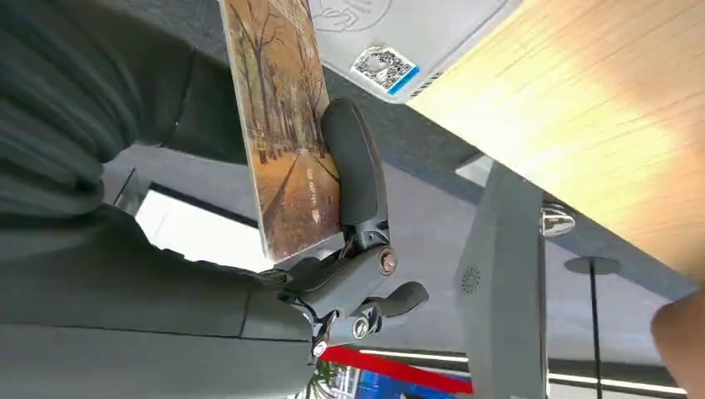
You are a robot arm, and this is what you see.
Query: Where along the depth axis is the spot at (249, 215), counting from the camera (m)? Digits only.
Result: 2.07
